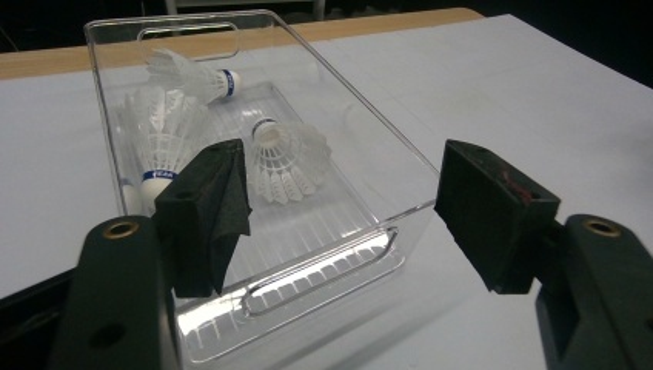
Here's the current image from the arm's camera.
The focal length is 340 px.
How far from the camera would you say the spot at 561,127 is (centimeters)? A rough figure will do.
39 cm or so.
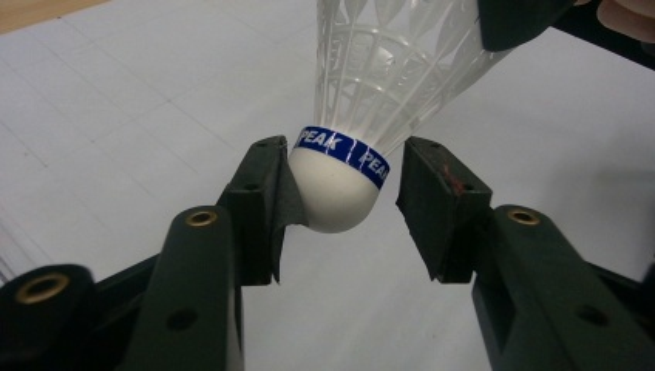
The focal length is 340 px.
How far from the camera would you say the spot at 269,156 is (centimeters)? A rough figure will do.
10 cm or so.
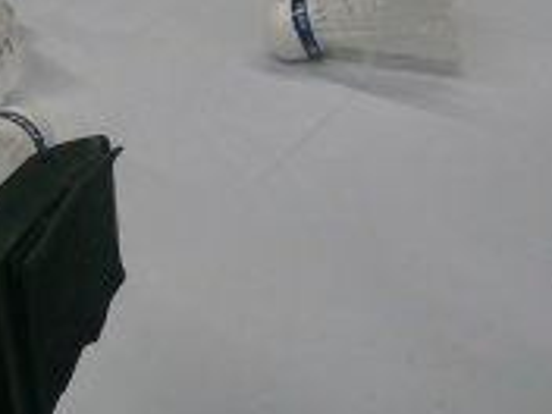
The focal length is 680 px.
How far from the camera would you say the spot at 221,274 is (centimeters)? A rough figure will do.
20 cm or so.
